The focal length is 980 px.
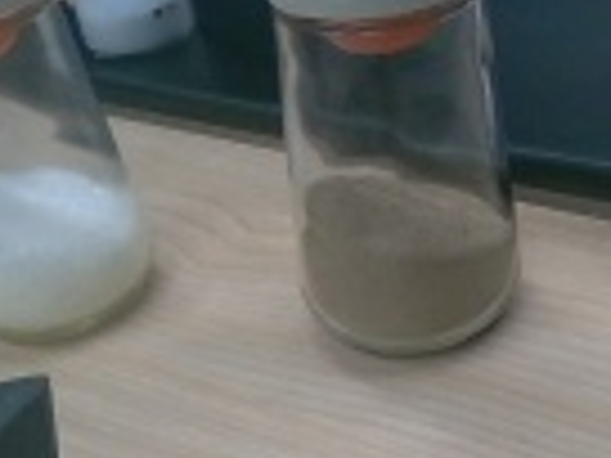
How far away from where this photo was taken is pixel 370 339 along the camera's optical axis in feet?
0.99

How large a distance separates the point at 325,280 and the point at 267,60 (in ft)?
0.67

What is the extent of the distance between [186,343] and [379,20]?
0.13 m

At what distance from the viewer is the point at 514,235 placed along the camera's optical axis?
0.986 ft

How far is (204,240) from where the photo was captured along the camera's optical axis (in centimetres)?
38.6

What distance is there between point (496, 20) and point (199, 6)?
16.5cm

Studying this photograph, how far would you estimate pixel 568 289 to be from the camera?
32.5cm

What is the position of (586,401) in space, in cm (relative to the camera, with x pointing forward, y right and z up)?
(27.9, 8.3, -5.1)

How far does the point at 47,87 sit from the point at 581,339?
181 mm

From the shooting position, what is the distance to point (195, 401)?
30.4 centimetres

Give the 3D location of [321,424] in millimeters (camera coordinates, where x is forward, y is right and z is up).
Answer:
(286, 5, -58)

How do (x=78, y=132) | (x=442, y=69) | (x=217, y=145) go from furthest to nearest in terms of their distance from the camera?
1. (x=217, y=145)
2. (x=78, y=132)
3. (x=442, y=69)

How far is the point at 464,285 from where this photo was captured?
0.29 m

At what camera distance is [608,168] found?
35.3cm

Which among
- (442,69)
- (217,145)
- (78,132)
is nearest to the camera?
(442,69)

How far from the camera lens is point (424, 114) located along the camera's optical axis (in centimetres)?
26.6

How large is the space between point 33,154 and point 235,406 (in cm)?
9.8

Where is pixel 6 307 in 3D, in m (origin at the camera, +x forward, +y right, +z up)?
(0.331, -0.096, -0.027)

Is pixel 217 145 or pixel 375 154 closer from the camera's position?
pixel 375 154

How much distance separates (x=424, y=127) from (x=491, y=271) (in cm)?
5.3

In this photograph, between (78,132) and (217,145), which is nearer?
(78,132)

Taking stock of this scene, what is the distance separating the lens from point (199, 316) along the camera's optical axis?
34.3cm
